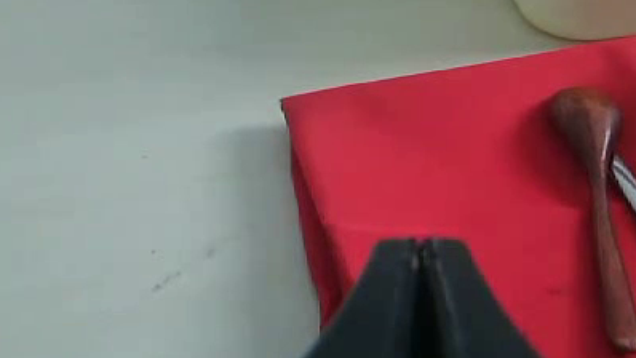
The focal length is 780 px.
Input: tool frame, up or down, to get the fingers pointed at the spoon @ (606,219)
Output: Move down.
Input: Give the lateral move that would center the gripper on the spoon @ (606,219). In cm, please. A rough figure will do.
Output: Close to 9cm right.
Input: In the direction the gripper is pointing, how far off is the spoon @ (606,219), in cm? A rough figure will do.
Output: Approximately 22cm.
